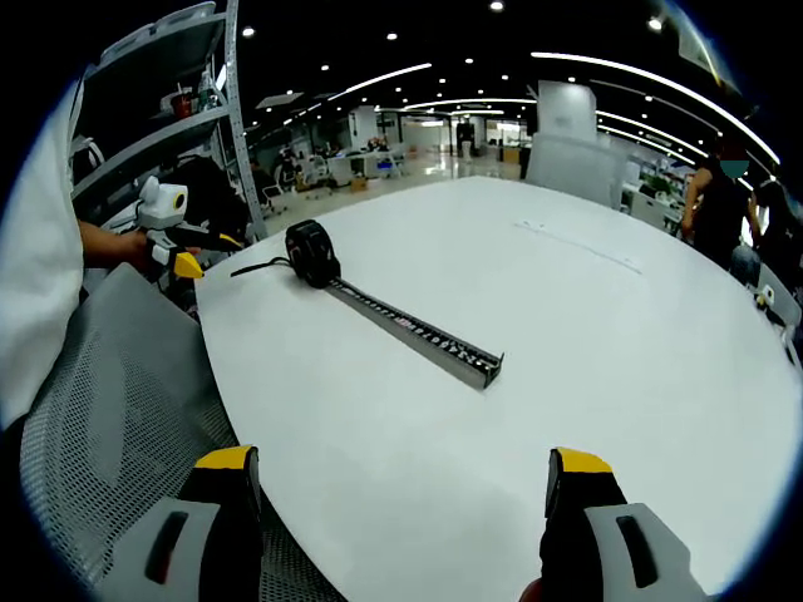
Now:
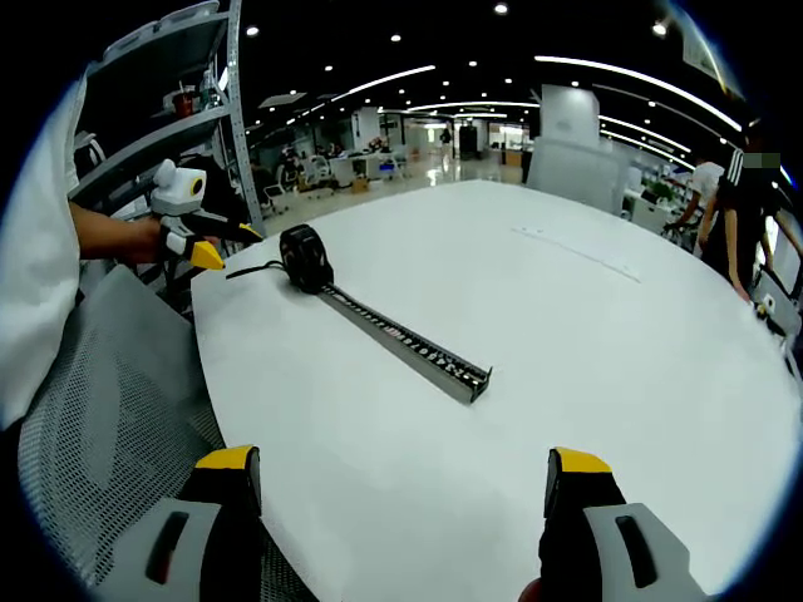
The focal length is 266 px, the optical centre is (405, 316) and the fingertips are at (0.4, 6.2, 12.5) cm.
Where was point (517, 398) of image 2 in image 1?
[528, 383]
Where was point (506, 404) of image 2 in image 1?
[517, 390]
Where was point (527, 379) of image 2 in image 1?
[537, 365]
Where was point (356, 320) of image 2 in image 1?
[366, 312]
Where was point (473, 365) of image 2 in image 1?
[485, 351]
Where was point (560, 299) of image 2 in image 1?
[564, 289]
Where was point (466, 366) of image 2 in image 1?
[478, 353]
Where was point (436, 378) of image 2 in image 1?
[448, 365]
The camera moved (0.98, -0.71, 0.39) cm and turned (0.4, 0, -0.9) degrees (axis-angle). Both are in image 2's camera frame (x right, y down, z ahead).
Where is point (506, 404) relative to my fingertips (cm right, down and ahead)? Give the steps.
Match in image 1: (517, 390)
Lens distortion: too large to triangulate
Estimated depth ≈ 18.0 cm
Right of the camera ≈ 7.5 cm
Down from the camera ≈ 6.5 cm
Offset = (right, down, depth) - fingertips = (7.5, 6.5, 18.0) - (0.4, 6.2, 12.5) = (7.1, 0.3, 5.5) cm
Is that point where the fingertips would close? no
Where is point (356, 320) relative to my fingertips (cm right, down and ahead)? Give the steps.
Match in image 1: (366, 312)
Lens distortion: small
Without the rotation = (366, 312) rotated by (-0.4, 0, 0.9) degrees = (366, 313)
Shift in x = 366 - 356 = 10 px
Pixels from centre = 366 - 405 = -39 px
Depth = (focal length · move right - pixels from centre · move ahead) / shift = (266 · 0.98 - (-39) · 0.39) / 10 = (260.68 - (-15.21)) / 10 = 275.89 / 10 = 27.6 cm
Right of the camera = (x - centre x) · depth / focal length = (356 - 405) · 27.6 / 266 = -5.1 cm
Down from the camera = (y - centre y) · depth / focal length = (320 - 316) · 27.6 / 266 = 0.4 cm
Offset = (right, down, depth) - fingertips = (-5.1, 0.4, 27.6) - (0.4, 6.2, 12.5) = (-5.5, -5.8, 15.1) cm
Is that point where the fingertips would close? no
